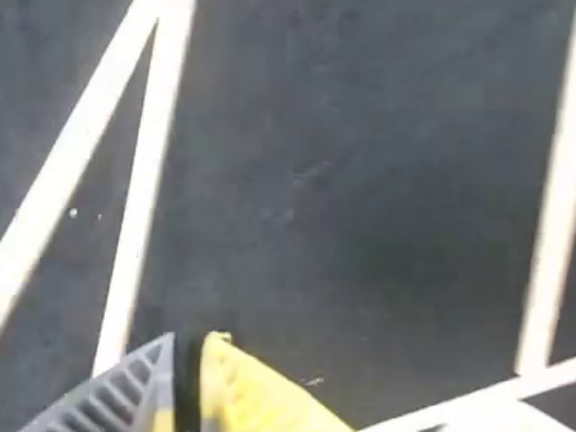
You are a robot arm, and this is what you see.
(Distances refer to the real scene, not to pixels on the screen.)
From the spot at (197, 199) to the spot at (411, 165) it is 60 millimeters.
From the spot at (62, 30) to the spot at (191, 246) it is 68 millimeters.
From the spot at (8, 381) to the spot at (387, 400) it is 120 millimeters.
From where the picture was taken, the spot at (62, 30) is about 176 millimeters away.
The spot at (8, 381) appears at a camera distance of 209 millimeters.
Measured from the camera, the spot at (411, 165) is 200 millimeters away.
